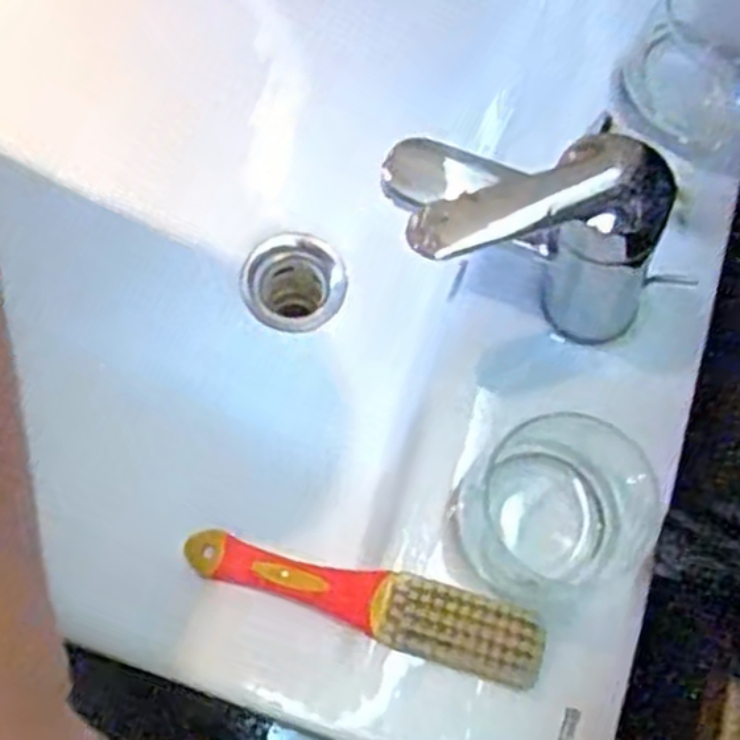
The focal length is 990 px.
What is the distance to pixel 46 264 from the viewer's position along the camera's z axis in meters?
0.522

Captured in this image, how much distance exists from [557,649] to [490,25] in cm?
33.3

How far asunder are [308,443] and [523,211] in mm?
205

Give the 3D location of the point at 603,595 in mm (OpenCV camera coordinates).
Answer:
(101, 98, 439)

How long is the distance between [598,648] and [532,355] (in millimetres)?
136

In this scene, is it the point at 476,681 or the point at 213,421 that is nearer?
the point at 476,681

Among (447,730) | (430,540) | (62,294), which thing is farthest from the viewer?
(62,294)

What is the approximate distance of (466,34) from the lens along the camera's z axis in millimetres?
552

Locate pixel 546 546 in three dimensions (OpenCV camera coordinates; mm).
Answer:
(79, 79, 449)

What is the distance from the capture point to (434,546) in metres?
0.468

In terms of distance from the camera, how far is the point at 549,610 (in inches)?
17.25

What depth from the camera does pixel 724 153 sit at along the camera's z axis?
500 mm

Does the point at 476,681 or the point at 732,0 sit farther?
the point at 732,0

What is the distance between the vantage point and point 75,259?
531 millimetres

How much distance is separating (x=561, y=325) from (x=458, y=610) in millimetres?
143

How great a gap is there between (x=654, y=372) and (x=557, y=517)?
88mm

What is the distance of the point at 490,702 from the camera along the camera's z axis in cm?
43.1

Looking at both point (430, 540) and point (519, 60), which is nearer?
point (430, 540)

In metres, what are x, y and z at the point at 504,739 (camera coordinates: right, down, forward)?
(0.057, 0.157, 0.427)

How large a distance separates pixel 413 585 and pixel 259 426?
0.138 meters

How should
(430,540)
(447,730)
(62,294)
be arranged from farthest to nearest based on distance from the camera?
(62,294) → (430,540) → (447,730)

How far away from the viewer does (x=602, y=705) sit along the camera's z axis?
43.3 centimetres
